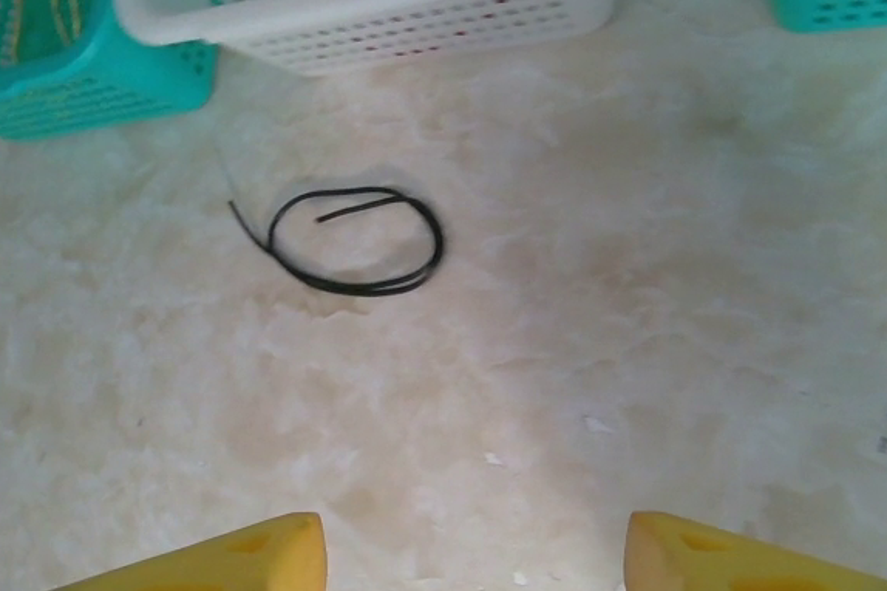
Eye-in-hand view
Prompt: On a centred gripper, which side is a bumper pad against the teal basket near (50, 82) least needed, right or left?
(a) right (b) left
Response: a

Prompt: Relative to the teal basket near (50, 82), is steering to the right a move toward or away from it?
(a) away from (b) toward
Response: a

